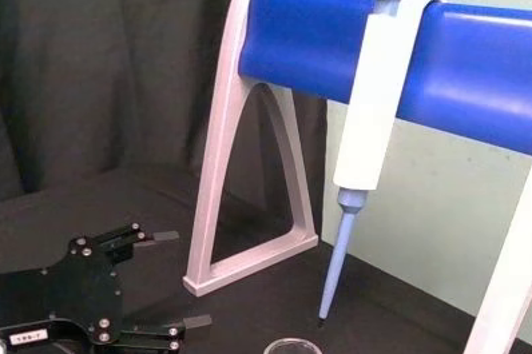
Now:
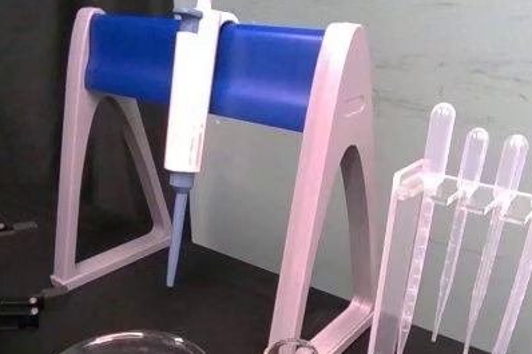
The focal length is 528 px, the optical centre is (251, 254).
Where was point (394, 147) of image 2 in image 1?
out of view
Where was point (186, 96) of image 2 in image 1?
[372, 97]
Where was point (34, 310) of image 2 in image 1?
[173, 344]
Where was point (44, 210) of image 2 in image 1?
[176, 195]
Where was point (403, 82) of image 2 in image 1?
out of view
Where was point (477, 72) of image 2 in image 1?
out of view
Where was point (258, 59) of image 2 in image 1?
[474, 52]
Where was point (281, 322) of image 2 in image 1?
out of view
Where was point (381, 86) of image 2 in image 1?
out of view
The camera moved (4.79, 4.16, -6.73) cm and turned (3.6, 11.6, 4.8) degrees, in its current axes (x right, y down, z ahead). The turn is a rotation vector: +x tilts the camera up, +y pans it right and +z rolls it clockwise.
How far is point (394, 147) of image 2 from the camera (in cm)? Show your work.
In image 1: out of view, so can't triangulate
Depth ~ 77.3 cm
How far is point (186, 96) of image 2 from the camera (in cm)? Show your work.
In image 1: (372, 97)
Lens distortion: small
Without the rotation = (372, 97) rotated by (-3.6, -11.6, -4.8) degrees = (251, 131)
Disparity in x = 251 - 186 = 65 px
Pixels from centre = 251 - 251 = 0 px
Depth = (focal length * move right - pixels from centre * move ahead) / disparity = (528 * 4.79 - 0 * (-6.73)) / 65 = (2529.12 - 0) / 65 = 2529.12 / 65 = 38.9 cm
